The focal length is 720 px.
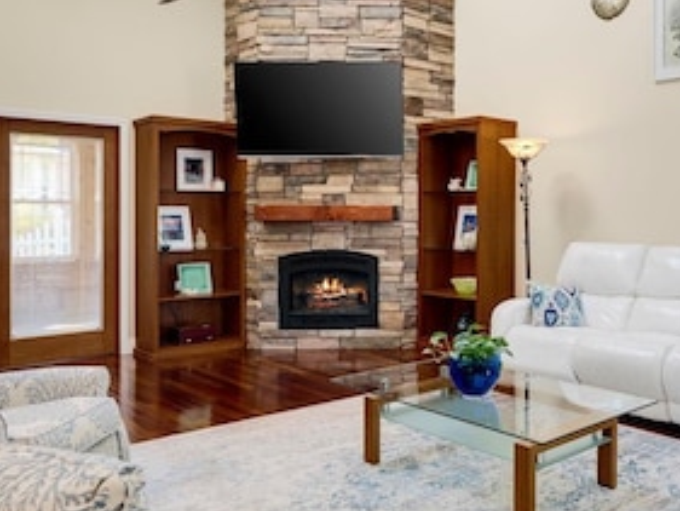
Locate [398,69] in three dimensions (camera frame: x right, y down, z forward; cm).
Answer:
(52, -160, 612)

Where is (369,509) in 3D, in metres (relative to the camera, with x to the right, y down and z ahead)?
(0.14, 1.02, 3.03)

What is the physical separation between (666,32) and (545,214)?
1724 mm

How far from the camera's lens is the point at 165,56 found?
662 centimetres

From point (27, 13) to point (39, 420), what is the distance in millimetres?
4191

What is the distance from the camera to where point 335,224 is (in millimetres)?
6509

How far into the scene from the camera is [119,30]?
252 inches

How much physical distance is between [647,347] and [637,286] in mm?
865

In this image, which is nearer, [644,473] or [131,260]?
[644,473]

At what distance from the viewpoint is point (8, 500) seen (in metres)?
1.04

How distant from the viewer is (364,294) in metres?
6.53

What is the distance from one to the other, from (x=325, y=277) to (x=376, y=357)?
938 millimetres

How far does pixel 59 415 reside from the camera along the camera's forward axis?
2.93 metres

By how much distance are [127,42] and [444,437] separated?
478 cm

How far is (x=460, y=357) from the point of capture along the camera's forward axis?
125 inches

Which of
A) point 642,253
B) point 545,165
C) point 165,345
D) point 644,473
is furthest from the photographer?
point 165,345

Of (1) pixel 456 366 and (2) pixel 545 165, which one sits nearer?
(1) pixel 456 366

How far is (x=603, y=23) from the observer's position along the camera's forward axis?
505 cm

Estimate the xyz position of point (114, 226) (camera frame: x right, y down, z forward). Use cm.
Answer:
(-179, -27, 660)

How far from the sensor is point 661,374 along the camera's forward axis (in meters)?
3.61

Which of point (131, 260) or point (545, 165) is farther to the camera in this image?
point (131, 260)

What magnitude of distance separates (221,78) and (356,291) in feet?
7.59

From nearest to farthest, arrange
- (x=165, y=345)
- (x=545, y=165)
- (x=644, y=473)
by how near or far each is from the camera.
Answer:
(x=644, y=473)
(x=545, y=165)
(x=165, y=345)
